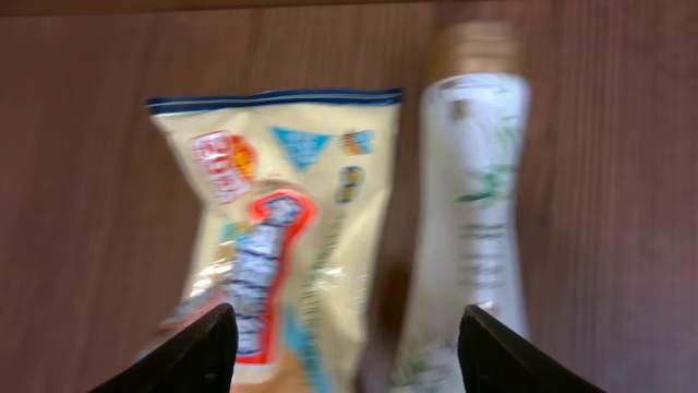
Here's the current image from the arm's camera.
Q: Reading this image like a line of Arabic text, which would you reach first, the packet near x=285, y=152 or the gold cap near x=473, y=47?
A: the gold cap
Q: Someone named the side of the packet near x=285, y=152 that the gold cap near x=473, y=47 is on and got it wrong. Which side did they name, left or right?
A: left
